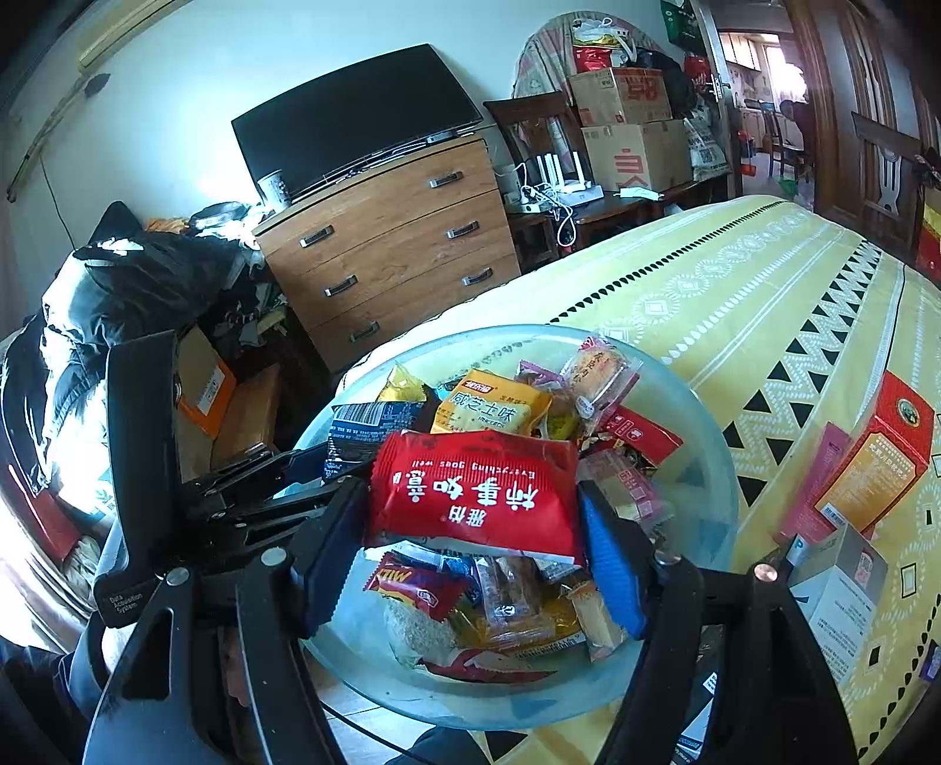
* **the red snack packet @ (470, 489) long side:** 65 mm
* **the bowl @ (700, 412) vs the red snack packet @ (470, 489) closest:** The red snack packet
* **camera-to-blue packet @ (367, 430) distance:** 188 mm
